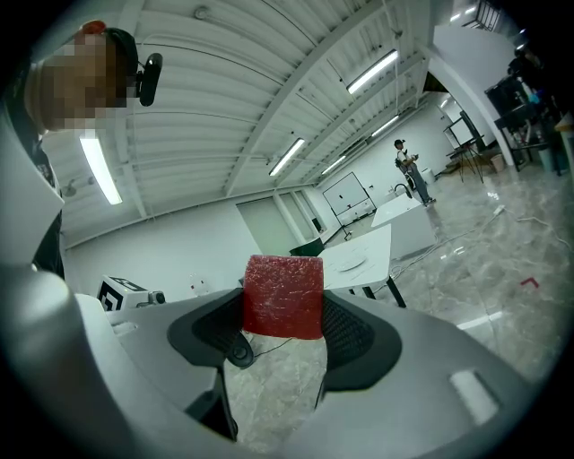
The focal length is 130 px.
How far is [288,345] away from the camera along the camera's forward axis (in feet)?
4.114

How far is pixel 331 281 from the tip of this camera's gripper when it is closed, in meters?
0.674

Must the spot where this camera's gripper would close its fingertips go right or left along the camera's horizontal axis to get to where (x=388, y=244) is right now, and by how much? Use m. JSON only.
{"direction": "right", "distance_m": 0.586}

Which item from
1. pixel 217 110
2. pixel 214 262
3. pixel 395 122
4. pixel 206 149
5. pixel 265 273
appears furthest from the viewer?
pixel 395 122

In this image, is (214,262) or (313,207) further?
(313,207)

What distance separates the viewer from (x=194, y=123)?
135.4 centimetres

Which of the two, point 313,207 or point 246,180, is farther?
point 313,207

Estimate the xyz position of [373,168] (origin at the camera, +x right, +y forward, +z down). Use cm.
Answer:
(326.9, 431.9, -211.9)

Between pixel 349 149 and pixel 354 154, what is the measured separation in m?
0.285

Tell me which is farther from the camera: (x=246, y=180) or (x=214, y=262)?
(x=246, y=180)

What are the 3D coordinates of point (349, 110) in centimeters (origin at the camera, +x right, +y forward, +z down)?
(153.2, 250.2, -278.0)

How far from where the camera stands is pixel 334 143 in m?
4.111

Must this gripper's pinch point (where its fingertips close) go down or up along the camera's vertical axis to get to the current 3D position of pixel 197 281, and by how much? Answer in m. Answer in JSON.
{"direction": "down", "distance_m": 0.997}

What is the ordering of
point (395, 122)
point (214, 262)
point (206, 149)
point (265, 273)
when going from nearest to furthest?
point (265, 273) < point (206, 149) < point (214, 262) < point (395, 122)

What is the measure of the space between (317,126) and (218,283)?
431.3 cm

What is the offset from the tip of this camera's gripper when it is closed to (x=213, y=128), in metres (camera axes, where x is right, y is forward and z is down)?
(-1.070, 1.524, -1.510)

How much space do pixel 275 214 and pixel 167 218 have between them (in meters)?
3.181

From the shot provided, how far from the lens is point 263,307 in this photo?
0.308 feet

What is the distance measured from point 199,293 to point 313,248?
2.998m

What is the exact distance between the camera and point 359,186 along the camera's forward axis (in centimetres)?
367.2

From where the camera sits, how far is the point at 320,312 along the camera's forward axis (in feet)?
0.295

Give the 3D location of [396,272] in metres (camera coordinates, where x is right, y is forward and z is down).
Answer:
(1.468, 1.445, 0.615)

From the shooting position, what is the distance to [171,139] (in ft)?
4.408

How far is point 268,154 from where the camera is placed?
3.011m

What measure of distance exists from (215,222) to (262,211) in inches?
63.04

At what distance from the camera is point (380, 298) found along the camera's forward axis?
1.205 metres

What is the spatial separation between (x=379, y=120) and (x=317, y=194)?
344.6cm
